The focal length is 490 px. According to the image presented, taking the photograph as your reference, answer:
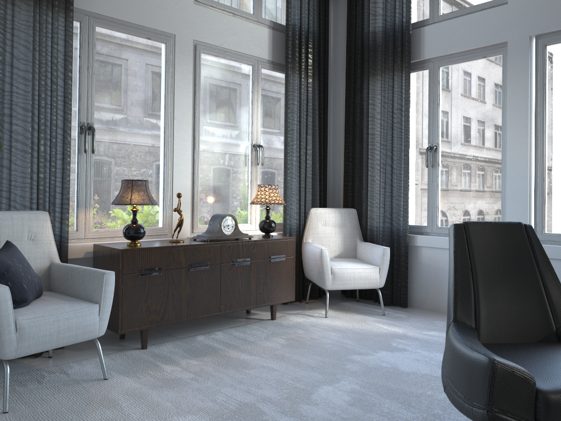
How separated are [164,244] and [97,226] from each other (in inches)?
20.2

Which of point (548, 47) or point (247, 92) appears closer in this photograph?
point (548, 47)

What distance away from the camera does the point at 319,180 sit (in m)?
4.42

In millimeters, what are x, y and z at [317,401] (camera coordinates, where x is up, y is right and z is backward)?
(-940, 165, -2168)

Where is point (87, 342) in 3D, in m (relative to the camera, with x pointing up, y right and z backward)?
(-0.94, -1.19, -3.00)

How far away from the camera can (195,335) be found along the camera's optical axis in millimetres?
3168

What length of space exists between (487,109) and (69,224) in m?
3.11

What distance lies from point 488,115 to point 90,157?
9.53 feet

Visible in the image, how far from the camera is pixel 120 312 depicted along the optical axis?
2.74 m

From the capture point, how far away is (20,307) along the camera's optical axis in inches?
86.6

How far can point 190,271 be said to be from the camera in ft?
10.0

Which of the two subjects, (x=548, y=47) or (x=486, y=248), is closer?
(x=486, y=248)

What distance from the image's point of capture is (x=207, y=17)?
3728 millimetres

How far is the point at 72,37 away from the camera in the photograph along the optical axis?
114 inches

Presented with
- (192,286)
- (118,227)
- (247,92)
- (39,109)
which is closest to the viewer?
(39,109)

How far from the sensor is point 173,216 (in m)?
3.53

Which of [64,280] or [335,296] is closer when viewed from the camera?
[64,280]

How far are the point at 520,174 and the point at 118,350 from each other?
9.68ft

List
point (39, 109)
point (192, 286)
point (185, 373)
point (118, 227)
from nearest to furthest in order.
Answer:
point (185, 373) < point (39, 109) < point (192, 286) < point (118, 227)

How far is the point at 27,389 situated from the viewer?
2.26 metres

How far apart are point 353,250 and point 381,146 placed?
0.94m

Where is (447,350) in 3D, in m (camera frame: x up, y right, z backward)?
(-0.58, 0.61, -1.76)

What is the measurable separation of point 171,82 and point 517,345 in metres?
2.74
